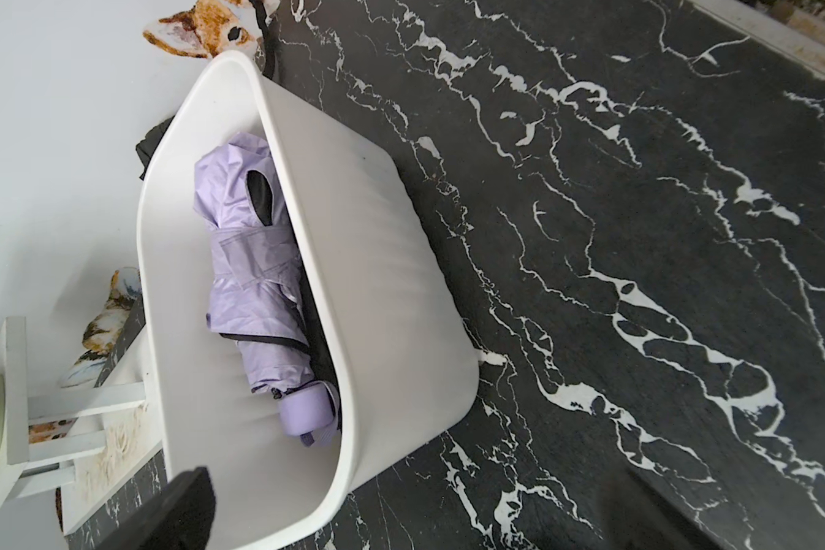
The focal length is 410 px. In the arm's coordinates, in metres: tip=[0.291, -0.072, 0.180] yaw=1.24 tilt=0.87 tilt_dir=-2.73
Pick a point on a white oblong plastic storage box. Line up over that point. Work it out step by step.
White oblong plastic storage box: at (401, 349)
Going straight down, the gripper lands at: (604, 390)
Offset right in the image ≈ -0.069 m
Offset up in the image ≈ 0.023 m
Image right, in the arm's axes = (cos(yaw), sin(yaw)) = (cos(1.24), sin(1.24)) = (0.325, 0.946)
Image up, in the arm's axes = (-sin(yaw), cos(yaw)) = (-0.946, 0.325)
Move = offset right × image right + offset up × image up = -0.069 × (0.325, 0.946) + 0.023 × (-0.946, 0.325) = (-0.044, -0.058) m
Goal = tip + move = (0.291, -0.072) + (-0.044, -0.058) = (0.247, -0.130) m
Length of the move = √((-0.044)² + (-0.058)²) = 0.073 m
Already lined up (within 0.02 m)? 0.073 ≥ 0.02, so no
